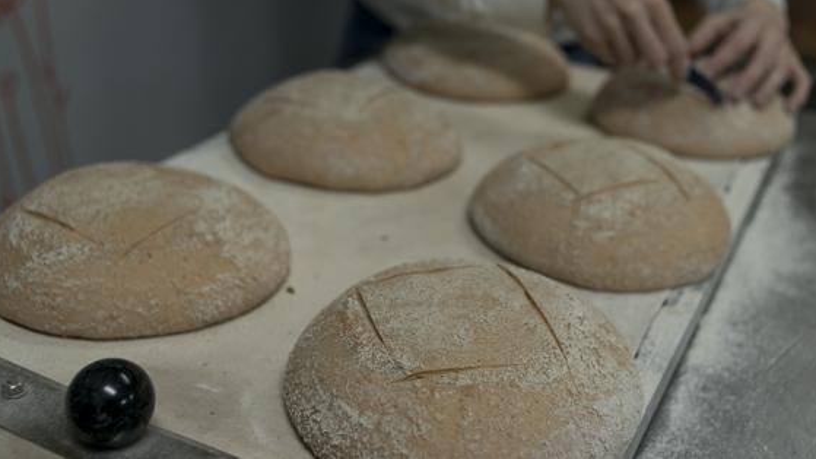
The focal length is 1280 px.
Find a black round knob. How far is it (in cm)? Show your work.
Location: (110, 404)
Opposite edges: (83, 442), (136, 364)
Size in the image = √((136 - 83)² + (442 - 364)²) = 94 px
True size ≈ 5.8 cm
Depth = focal length × true size / size in the image = 1280 × 5.8 / 94 = 79.0 cm
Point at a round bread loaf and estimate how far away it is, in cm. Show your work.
Location: (602, 217)
Opposite edges: (473, 196), (727, 234)
Size in the image = √((727 - 473)² + (234 - 196)²) = 257 px
True size ≈ 20.4 cm
Depth = focal length × true size / size in the image = 1280 × 20.4 / 257 = 101.6 cm
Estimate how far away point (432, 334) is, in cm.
83.1
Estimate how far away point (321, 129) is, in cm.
110.4
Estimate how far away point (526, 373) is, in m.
0.82
